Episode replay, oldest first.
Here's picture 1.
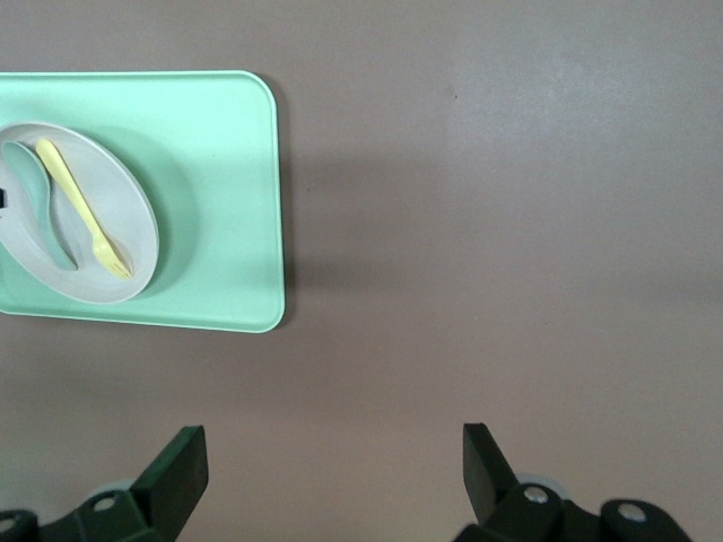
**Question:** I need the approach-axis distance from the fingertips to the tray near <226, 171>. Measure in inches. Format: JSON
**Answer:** {"result_in": 11.5}

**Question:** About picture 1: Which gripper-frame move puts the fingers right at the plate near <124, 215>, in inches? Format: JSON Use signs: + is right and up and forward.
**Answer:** {"right_in": -9.6, "up_in": 3.4, "forward_in": 12.5}

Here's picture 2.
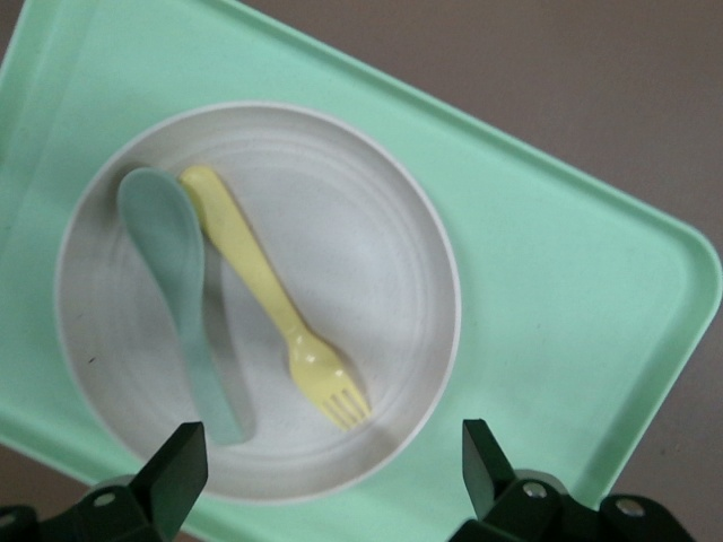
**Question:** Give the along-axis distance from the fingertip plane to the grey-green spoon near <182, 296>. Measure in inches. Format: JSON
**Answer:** {"result_in": 2.3}

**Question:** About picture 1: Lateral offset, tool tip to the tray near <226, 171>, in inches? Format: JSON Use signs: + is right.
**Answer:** {"right_in": -4.9}

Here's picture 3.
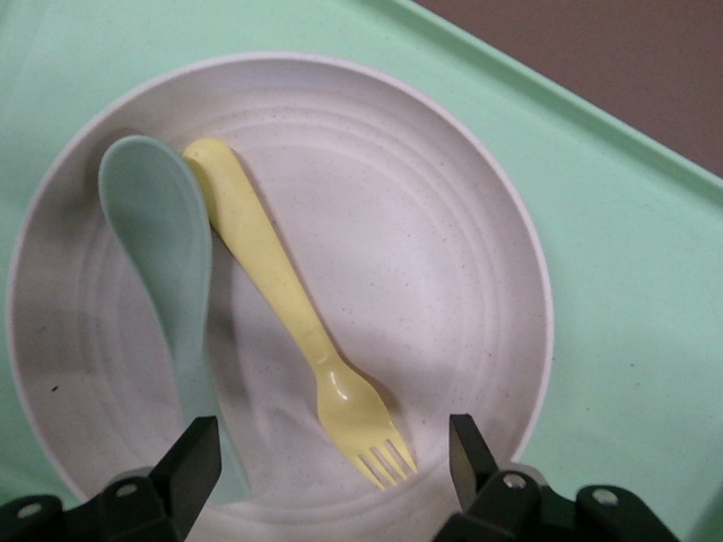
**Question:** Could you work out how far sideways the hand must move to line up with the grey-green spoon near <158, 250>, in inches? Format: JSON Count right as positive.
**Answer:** {"right_in": -2.6}

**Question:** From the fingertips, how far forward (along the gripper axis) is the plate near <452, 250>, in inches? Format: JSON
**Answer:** {"result_in": 0.9}

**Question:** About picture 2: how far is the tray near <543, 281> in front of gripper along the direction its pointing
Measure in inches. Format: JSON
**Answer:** {"result_in": 2.8}

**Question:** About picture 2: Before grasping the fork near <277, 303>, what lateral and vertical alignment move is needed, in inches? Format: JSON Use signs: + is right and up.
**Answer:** {"right_in": -1.3, "up_in": 1.4}

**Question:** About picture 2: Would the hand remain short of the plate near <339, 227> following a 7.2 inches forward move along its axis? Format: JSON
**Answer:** {"result": false}

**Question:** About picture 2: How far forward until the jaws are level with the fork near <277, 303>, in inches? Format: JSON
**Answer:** {"result_in": 2.6}

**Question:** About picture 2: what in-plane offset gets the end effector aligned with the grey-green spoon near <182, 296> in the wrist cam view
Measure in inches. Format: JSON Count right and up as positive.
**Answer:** {"right_in": -3.1, "up_in": 1.6}

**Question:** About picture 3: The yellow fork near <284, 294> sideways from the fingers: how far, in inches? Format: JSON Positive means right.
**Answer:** {"right_in": -0.8}

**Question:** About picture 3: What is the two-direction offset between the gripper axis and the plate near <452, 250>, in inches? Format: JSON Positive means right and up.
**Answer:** {"right_in": 1.8, "up_in": 2.6}

